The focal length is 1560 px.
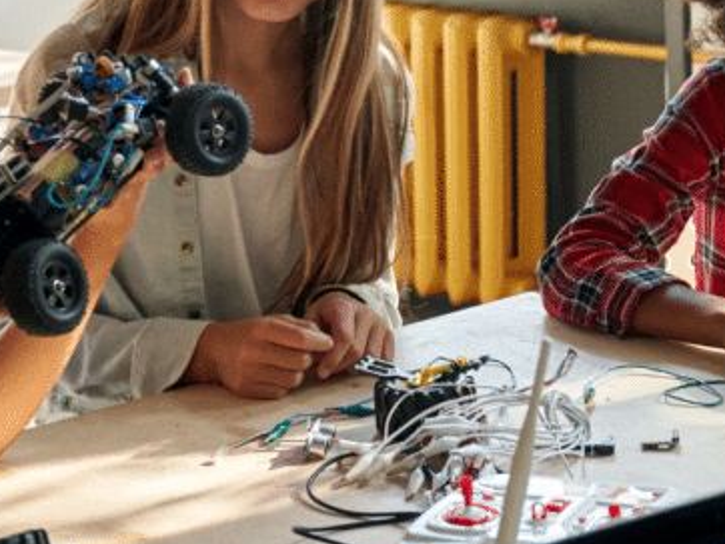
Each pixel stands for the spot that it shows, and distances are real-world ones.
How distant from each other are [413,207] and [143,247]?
1.88 metres

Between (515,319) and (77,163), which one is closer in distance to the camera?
(77,163)

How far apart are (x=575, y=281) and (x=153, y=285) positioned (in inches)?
18.0

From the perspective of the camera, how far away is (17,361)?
1373 millimetres

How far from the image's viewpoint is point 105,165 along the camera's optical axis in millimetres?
1262

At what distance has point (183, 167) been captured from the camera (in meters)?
1.32

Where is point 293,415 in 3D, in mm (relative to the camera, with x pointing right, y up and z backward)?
(-63, -131, -1432)

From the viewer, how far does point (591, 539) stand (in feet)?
2.00

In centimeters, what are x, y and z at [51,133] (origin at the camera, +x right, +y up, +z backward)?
(-24, 11, -125)

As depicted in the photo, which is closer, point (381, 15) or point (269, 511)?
point (269, 511)

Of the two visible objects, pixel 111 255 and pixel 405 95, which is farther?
pixel 405 95

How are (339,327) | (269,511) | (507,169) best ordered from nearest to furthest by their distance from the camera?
(269,511), (339,327), (507,169)

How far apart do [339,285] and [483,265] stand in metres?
1.70

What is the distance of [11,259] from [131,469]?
0.75 ft

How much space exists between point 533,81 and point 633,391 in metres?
1.94

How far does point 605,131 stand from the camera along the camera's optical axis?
3264 millimetres

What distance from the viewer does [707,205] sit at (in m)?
1.88

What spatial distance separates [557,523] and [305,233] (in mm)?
757

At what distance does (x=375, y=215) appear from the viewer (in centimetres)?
174

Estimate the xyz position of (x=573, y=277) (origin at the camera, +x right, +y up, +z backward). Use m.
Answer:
(0.22, 0.00, -1.63)

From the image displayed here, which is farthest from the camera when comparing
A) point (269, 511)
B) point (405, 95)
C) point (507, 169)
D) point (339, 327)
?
point (507, 169)

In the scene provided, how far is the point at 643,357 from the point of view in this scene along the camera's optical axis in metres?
1.52

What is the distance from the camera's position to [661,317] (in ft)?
5.08
